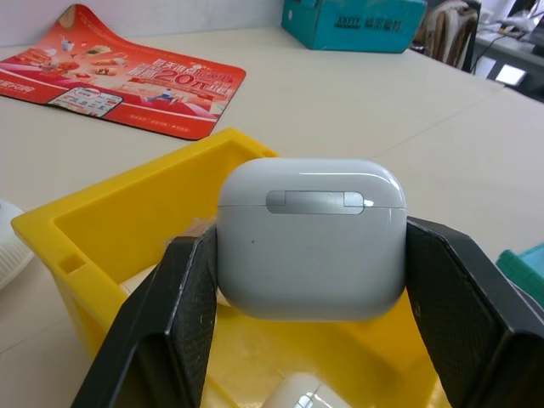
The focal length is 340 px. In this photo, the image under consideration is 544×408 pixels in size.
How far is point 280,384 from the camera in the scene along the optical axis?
6.13 inches

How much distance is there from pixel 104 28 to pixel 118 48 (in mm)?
43

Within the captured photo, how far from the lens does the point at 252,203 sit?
9.0 cm

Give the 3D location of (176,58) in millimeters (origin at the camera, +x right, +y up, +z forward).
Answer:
(-140, 220, 487)

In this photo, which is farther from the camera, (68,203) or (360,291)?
(68,203)

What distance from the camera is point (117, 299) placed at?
12.1 cm

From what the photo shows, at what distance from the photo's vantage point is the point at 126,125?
0.338 metres

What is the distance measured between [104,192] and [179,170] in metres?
0.042

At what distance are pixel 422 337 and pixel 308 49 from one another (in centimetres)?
65.8

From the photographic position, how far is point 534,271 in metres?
0.218

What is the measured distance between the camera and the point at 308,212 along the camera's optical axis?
89mm

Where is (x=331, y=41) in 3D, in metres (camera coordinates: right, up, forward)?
(0.116, 0.327, 0.650)

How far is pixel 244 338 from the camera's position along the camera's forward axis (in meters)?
0.193

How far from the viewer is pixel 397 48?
0.741 meters

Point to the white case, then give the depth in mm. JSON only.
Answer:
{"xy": [310, 241], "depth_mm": 88}

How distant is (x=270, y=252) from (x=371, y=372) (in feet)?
0.449

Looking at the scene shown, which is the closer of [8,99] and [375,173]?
[375,173]

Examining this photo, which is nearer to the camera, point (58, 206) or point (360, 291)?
point (360, 291)
